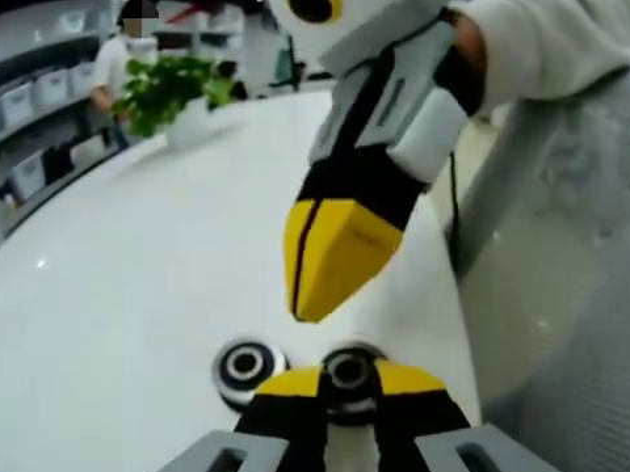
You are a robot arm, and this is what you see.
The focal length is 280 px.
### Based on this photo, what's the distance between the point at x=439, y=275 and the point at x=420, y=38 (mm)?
approx. 163 millimeters

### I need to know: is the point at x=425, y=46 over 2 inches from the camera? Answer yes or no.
yes

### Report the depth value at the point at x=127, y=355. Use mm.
approx. 161 millimeters

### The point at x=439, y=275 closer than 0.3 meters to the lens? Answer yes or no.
yes

